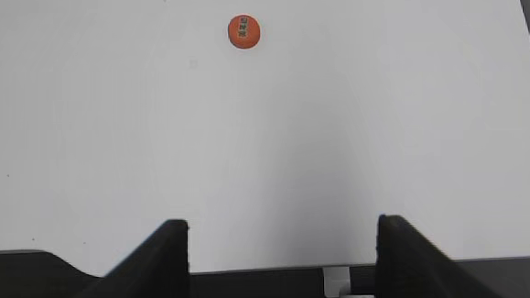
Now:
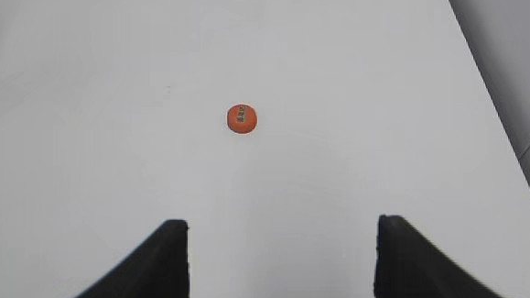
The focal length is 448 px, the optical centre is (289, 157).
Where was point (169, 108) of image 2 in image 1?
[166, 20]
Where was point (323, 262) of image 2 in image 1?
[330, 188]
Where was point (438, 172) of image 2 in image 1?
[453, 89]
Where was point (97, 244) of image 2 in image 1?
[108, 173]
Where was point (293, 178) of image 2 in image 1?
[300, 99]
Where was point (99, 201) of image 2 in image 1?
[104, 128]
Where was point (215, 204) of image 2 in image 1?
[221, 129]
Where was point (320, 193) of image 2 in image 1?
[329, 115]
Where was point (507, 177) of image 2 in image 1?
[526, 92]
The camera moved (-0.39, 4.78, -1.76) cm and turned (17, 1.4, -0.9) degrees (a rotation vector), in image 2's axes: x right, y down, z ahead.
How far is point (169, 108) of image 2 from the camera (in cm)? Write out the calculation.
Match in image 1: (166, 20)
Lens distortion: small
Corrected for the turn = (166, 20) rotated by (-17, -1.4, 0.9) degrees = (161, 155)
Parallax in y = 155 - 108 = 47 px
Pixels from centre = 155 - 157 = -2 px
Depth = (focal length × move down - pixels from centre × move ahead) / parallax = (448 × 4.78 - (-2) × (-1.76)) / 47 = (2141.44 - 3.52) / 47 = 2137.92 / 47 = 45.5 cm
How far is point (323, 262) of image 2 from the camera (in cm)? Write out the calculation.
Match in image 1: (330, 188)
Lens distortion: small
Corrected for the turn = (330, 188) rotated by (-17, -1.4, 0.9) degrees = (320, 329)
Parallax in y = 329 - 262 = 67 px
Pixels from centre = 329 - 157 = 172 px
Depth = (focal length × move down - pixels from centre × move ahead) / parallax = (448 × 4.78 - 172 × (-1.76)) / 67 = (2141.44 - (-302.72)) / 67 = 2444.16 / 67 = 36.5 cm
